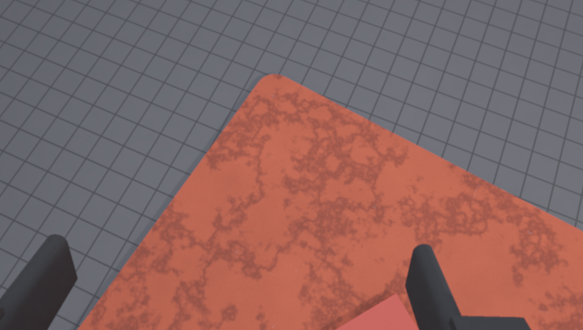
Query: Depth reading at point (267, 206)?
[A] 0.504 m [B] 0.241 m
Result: B
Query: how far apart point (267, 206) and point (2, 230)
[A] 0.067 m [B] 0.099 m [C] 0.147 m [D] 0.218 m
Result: C
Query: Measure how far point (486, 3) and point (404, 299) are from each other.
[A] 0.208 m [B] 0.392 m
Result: A
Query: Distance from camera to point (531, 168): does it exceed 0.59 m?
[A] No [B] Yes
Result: A
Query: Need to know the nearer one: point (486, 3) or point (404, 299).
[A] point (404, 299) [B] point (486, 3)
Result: A
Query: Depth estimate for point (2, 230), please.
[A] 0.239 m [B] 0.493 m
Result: A
